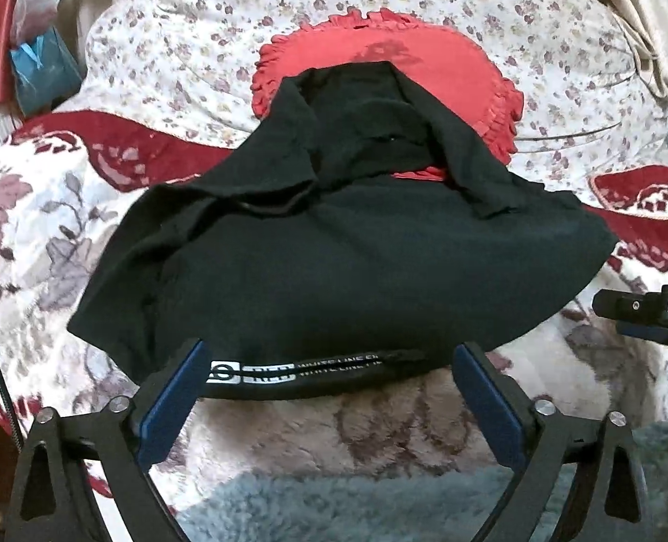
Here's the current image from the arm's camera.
Range to the spot at (526, 230)? Answer in a sentence.
Answer: The distance from the camera to the spot at (526, 230) comes out to 0.252 m.
Distance of the spot at (208, 441) from the lens? Answer in a sentence.
Answer: The range from the camera to the spot at (208, 441) is 0.148 m.
What's the camera depth reading for the spot at (251, 122)? Answer in a sentence.
Answer: The estimated depth of the spot at (251, 122) from the camera is 0.442 m.
Find the real distance, not the image one, between the spot at (376, 355) and the spot at (94, 246). Answer in a sentence.
Answer: Between the spot at (376, 355) and the spot at (94, 246), the distance is 0.307 m.
is the camera less than 0.1 m away from the spot at (376, 355)
Answer: no
